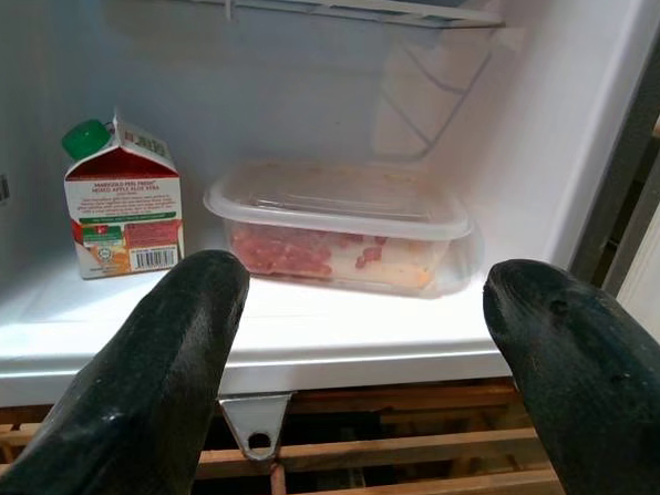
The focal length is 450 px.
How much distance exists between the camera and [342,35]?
0.379 meters

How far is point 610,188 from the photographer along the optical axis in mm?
243

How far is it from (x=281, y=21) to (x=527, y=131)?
0.698 ft

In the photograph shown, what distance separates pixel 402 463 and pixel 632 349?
0.222m

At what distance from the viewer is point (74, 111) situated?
0.346m

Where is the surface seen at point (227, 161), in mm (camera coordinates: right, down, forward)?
(-90, -77, 398)

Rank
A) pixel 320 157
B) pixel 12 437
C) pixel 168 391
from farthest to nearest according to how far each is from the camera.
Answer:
1. pixel 320 157
2. pixel 12 437
3. pixel 168 391

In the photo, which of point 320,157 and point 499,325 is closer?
point 499,325

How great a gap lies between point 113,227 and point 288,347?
5.49 inches

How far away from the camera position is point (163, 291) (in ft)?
0.240

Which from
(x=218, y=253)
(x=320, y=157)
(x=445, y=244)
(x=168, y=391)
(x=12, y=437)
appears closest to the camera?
(x=168, y=391)

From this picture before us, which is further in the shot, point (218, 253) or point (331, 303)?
point (331, 303)

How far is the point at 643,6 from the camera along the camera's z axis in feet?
0.706

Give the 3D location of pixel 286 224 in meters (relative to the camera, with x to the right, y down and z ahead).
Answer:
(-0.028, -0.015, 0.290)

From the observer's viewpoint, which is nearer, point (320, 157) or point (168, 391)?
point (168, 391)

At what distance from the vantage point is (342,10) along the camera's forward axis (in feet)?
1.193

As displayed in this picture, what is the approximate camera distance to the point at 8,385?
0.238 meters

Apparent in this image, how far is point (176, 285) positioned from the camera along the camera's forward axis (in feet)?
0.248

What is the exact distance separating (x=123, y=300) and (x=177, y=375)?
0.832ft

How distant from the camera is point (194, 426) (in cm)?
7.0

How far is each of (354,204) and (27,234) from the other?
23.4 centimetres

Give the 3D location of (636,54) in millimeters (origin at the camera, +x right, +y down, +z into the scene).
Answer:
(151, -95, 221)

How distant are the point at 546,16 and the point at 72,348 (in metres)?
0.341
